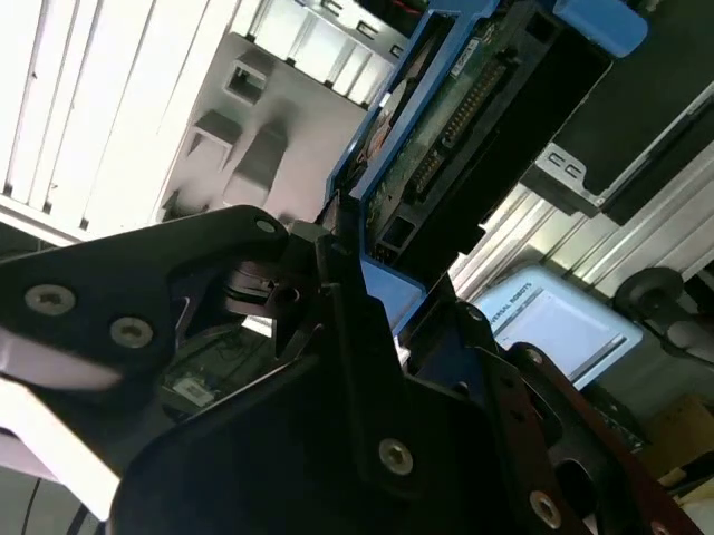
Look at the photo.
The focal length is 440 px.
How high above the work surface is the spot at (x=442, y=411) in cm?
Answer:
Roughly 38.5 centimetres
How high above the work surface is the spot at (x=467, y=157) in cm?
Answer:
Roughly 32.5 centimetres
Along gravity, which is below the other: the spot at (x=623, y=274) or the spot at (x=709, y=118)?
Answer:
The spot at (x=623, y=274)
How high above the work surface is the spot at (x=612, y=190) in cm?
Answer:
Roughly 17.2 centimetres
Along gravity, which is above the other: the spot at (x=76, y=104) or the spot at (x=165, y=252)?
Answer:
The spot at (x=165, y=252)
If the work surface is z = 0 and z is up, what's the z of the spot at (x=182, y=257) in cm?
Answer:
Roughly 36.6 centimetres
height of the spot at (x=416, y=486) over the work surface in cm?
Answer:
Roughly 40.7 centimetres
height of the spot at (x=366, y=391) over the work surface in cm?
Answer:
Roughly 39.1 centimetres
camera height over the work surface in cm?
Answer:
Roughly 44.2 centimetres
